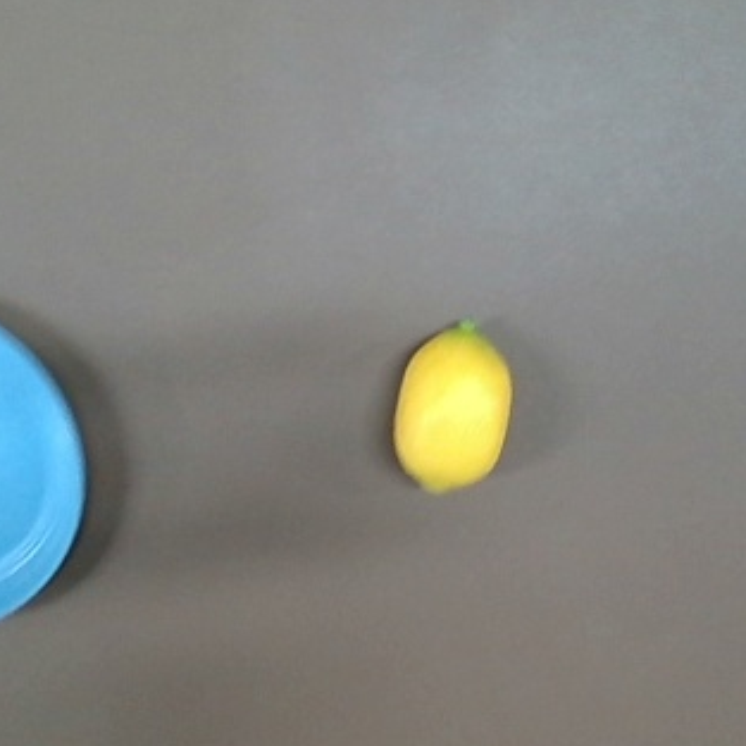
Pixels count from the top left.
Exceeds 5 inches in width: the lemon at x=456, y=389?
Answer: no
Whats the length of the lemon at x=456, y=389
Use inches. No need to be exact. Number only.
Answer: 4
